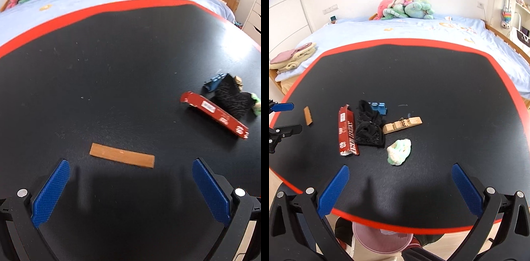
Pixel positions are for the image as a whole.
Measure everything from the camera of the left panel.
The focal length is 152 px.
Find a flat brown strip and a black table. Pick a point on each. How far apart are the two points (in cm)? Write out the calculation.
Flat brown strip: at (121, 156), depth ~ 13.8 cm
Black table: at (104, 70), depth ~ 19.4 cm
Difference across the image ~ 10.3 cm
Depth difference = 19.4 - 13.8 = 5.6 cm
Straight-line distance = sqrt(difference across the image**2 + depth difference**2) = sqrt(10.3**2 + 5.6**2) = 11.7 cm
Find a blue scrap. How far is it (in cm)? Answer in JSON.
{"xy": [214, 81], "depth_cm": 17.4}
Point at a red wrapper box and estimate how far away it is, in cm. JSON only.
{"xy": [214, 111], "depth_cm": 15.6}
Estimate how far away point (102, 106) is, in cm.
16.7
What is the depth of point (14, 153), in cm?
13.3
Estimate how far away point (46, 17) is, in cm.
42.3
